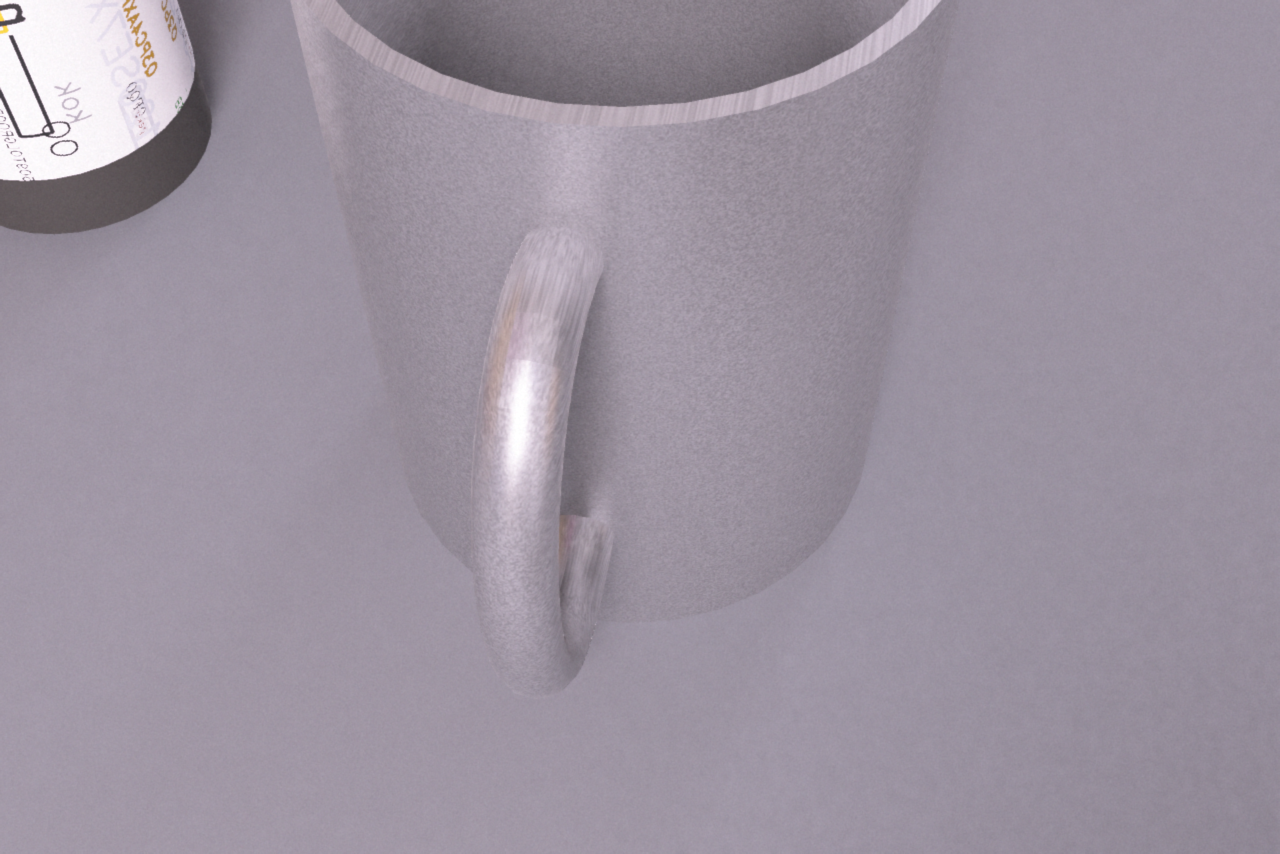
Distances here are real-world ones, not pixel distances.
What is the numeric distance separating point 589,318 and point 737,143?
3.3 cm

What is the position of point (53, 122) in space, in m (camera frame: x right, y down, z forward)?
(-0.107, -0.055, 0.279)

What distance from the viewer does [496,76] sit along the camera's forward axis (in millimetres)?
253

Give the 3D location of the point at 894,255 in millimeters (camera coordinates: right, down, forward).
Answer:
(35, -23, 208)

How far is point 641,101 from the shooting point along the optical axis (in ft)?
0.87

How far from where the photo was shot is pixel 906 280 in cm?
29.3

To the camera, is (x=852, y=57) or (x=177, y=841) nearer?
(x=852, y=57)

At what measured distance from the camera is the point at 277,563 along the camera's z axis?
258 mm

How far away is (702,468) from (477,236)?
0.05m

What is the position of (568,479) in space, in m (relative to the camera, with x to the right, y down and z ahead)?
(-0.010, 0.007, 0.218)

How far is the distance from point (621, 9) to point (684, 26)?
0.01 meters

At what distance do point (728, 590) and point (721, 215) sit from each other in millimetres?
90

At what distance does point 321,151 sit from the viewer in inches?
12.37

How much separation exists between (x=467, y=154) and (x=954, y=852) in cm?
12.9

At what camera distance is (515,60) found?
25.3 centimetres

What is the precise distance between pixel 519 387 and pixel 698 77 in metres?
0.11

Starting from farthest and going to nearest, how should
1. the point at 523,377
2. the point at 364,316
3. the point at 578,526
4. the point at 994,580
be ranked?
the point at 364,316 > the point at 994,580 > the point at 578,526 > the point at 523,377

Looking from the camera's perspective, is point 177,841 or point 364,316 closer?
point 177,841

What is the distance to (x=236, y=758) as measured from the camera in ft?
0.78

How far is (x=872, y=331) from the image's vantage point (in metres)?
0.22

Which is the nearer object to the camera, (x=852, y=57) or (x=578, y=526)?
(x=852, y=57)

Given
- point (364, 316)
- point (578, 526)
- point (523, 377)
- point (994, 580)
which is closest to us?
point (523, 377)

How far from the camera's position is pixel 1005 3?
339 mm
